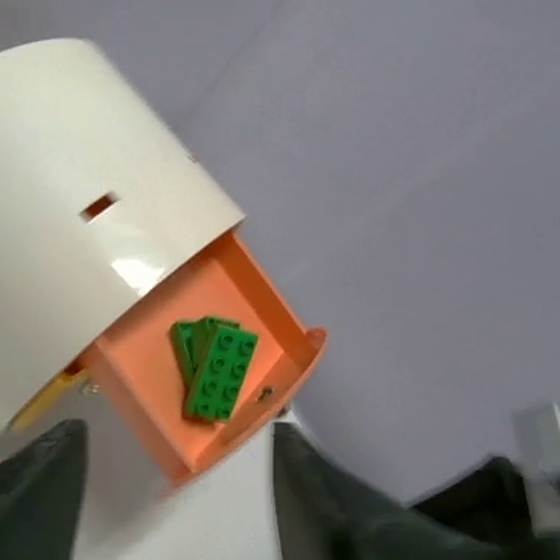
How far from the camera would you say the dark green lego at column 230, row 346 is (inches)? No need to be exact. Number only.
15
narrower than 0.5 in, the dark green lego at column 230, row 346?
No.
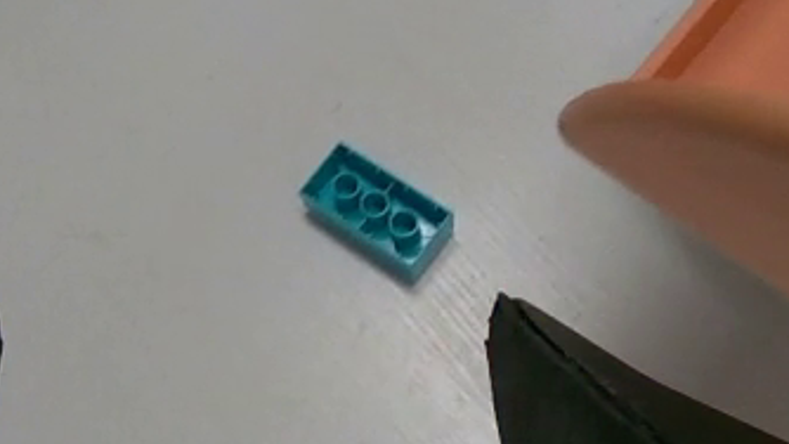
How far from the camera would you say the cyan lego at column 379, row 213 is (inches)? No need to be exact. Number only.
17
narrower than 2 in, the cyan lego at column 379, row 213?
Yes.
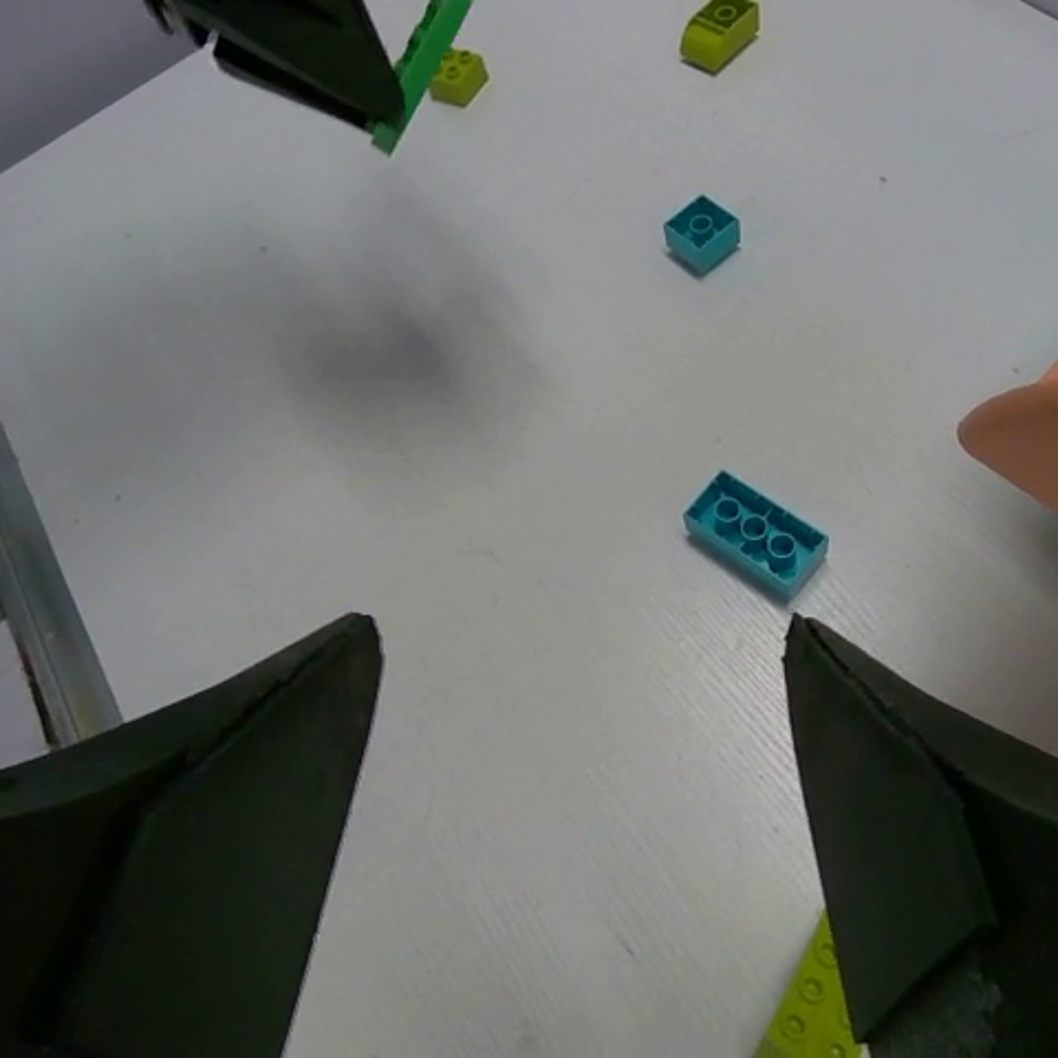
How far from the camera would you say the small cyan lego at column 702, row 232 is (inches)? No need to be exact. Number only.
20
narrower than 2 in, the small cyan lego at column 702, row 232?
Yes.
